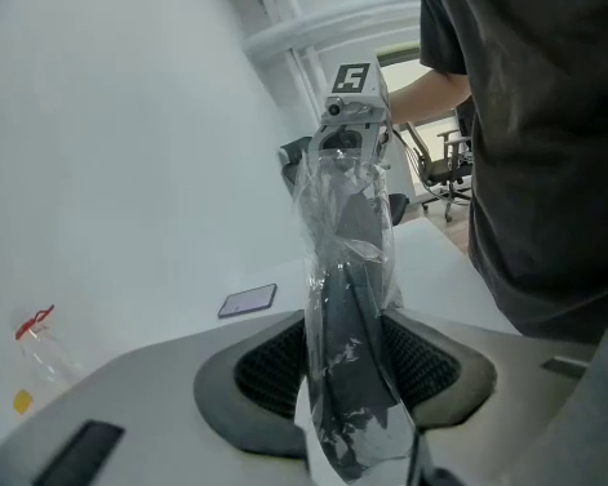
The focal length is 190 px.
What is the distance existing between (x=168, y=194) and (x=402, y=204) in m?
1.35

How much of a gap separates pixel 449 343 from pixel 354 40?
2.47 metres

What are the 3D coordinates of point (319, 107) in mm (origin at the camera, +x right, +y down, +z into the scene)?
(104, -1300, 1607)

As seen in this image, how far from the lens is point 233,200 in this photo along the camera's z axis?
724 millimetres

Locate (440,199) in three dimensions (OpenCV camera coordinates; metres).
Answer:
(1.452, -0.445, 1.717)

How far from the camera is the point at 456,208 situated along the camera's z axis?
1546 millimetres

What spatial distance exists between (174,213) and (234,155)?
0.46m

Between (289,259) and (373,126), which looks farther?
(289,259)

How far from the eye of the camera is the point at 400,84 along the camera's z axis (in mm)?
1536

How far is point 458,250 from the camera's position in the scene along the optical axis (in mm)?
316

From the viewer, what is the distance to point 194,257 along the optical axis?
49.3 centimetres

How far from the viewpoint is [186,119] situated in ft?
1.76

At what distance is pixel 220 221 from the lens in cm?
62.7

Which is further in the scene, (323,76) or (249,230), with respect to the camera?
(323,76)

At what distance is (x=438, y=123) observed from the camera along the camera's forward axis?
1.69m

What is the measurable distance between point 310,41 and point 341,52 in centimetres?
40.9

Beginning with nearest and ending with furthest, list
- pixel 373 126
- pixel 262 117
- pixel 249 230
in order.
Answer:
pixel 373 126
pixel 249 230
pixel 262 117
